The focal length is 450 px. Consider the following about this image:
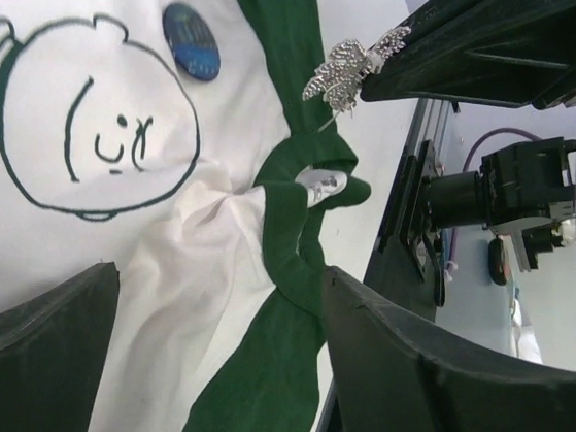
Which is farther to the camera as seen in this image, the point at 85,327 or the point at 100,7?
the point at 100,7

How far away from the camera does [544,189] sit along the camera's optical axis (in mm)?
464

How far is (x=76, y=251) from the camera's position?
16.4cm

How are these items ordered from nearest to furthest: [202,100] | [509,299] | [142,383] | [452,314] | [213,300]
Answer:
[142,383], [213,300], [202,100], [452,314], [509,299]

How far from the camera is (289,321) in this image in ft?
0.919

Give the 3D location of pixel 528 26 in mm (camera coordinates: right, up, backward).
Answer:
(87, 70, -176)

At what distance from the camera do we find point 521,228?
51.2 centimetres

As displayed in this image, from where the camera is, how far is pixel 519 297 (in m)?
1.136

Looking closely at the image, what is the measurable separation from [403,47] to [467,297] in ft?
1.907

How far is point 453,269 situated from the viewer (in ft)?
2.028

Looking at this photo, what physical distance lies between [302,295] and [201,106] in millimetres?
134

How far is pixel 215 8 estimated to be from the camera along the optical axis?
0.856 feet

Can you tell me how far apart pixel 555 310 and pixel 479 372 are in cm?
247.7

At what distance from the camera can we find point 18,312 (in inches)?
3.55

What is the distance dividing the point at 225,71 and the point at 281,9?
3.90 inches

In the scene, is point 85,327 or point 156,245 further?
point 156,245

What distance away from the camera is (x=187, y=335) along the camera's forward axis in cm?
20.5

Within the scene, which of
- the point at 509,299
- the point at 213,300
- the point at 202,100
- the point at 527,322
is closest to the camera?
the point at 213,300

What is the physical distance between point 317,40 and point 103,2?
0.215 m

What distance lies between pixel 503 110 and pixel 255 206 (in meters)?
0.691

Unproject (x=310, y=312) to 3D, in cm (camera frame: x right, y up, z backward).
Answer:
(1.4, -6.5, -30.1)

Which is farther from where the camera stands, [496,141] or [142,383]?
[496,141]

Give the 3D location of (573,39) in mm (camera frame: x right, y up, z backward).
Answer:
(107, 67, -183)
